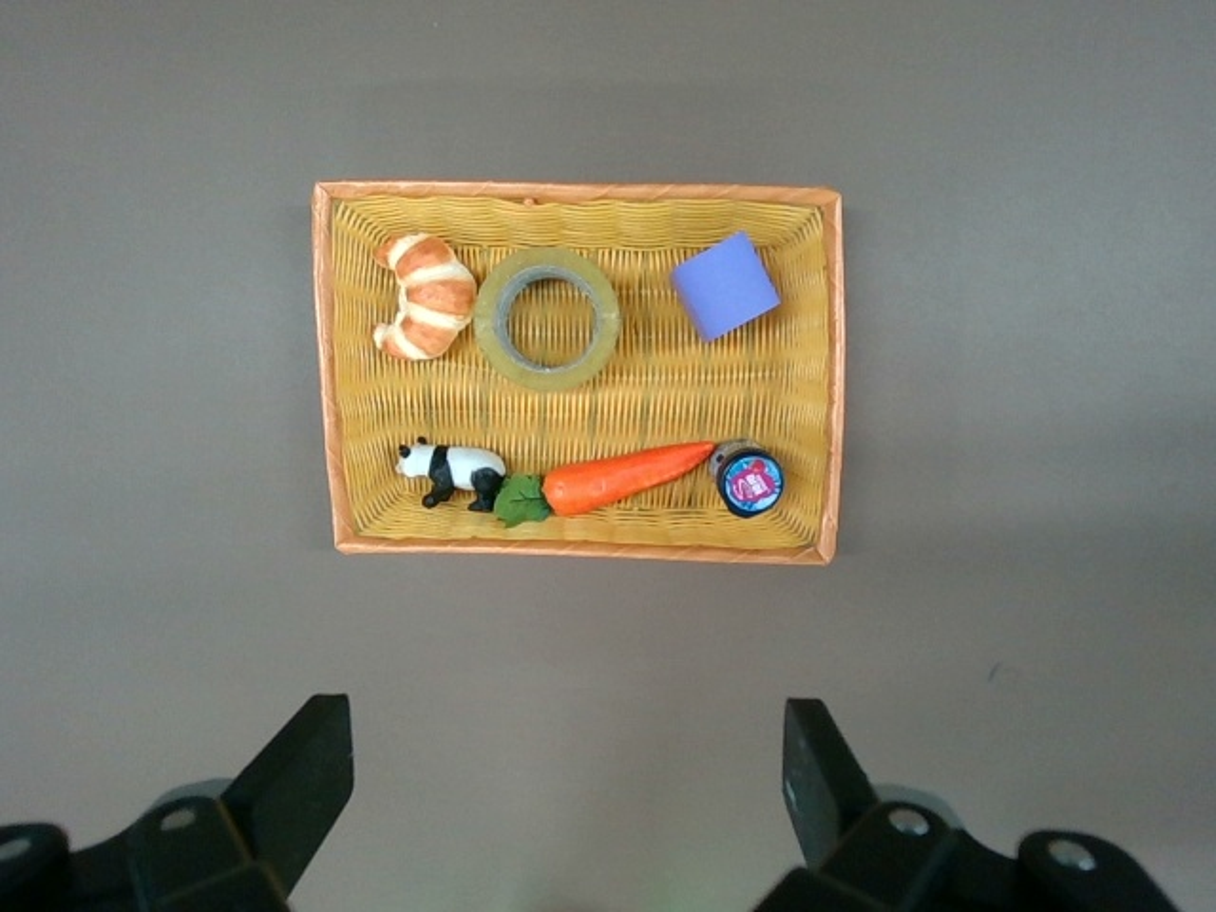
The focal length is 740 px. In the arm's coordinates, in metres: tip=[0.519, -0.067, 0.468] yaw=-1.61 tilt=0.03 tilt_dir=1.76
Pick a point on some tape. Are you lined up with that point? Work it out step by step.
Tape: at (538, 265)
Spot straight below the gripper: (616, 490)
Offset right in the image ≈ -0.054 m
Offset up in the image ≈ 0.176 m
Image right, in the arm's axes = (cos(yaw), sin(yaw)) = (cos(-1.61), sin(-1.61)) = (-0.039, -0.999)
Image up, in the arm's axes = (-sin(yaw), cos(yaw)) = (0.999, -0.039)
Move = offset right · image right + offset up · image up = -0.054 · (-0.039, -0.999) + 0.176 · (0.999, -0.039) = (0.178, 0.047) m
Goal = tip + move = (0.519, -0.067) + (0.178, 0.047) = (0.697, -0.020) m
Length of the move = √(0.178² + 0.047²) = 0.184 m
Lined up (within 0.02 m)? 0.184 ≥ 0.02, so no
